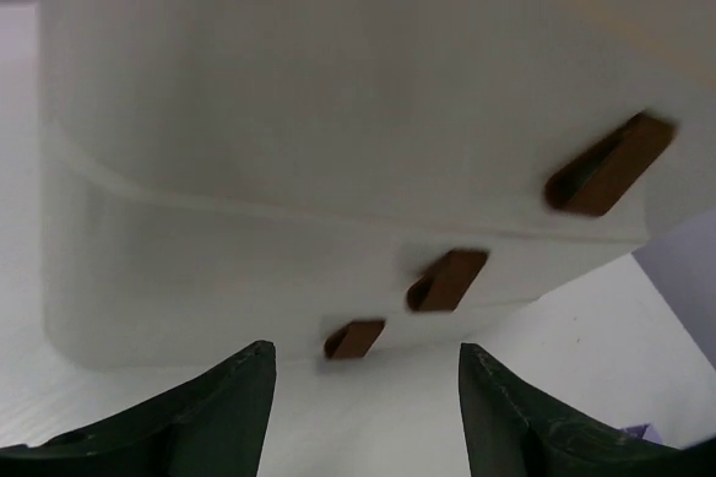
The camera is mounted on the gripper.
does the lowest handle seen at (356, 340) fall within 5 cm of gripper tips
no
